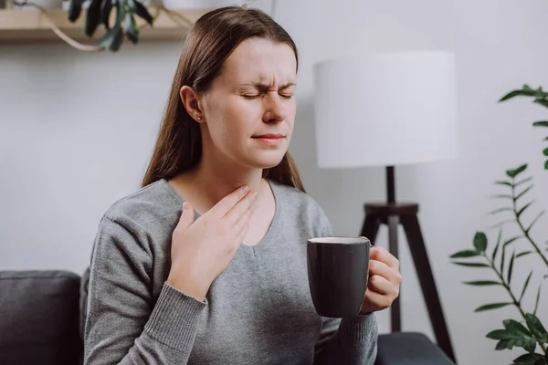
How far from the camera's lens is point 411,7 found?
1894 millimetres

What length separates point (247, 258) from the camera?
101cm

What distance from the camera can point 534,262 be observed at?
1929 millimetres

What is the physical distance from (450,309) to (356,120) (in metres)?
0.82

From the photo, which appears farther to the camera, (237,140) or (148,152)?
(148,152)

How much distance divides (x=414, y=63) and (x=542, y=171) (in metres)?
0.69

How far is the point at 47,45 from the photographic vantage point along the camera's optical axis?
186cm

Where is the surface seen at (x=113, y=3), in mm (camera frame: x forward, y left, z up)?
(1663, 436, 488)

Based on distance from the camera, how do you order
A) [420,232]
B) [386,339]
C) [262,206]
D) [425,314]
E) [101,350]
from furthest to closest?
[425,314] → [420,232] → [386,339] → [262,206] → [101,350]

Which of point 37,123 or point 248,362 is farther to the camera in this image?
point 37,123

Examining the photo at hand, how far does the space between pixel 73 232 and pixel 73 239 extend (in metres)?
0.02

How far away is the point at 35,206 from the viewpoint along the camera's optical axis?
1904mm

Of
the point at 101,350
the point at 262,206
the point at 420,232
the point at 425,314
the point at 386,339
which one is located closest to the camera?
the point at 101,350

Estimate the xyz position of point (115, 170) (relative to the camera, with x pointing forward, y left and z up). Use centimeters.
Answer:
(190, 49, 4)

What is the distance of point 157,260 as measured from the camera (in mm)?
941

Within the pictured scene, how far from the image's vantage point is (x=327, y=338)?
46.0 inches

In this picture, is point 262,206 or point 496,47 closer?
point 262,206

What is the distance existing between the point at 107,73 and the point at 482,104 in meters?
1.16

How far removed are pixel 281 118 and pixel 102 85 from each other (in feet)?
3.66

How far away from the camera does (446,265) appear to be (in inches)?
77.3

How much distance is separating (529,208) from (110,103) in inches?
52.8

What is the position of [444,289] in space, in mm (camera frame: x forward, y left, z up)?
(1967, -548, -345)

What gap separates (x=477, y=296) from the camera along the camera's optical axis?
196 centimetres
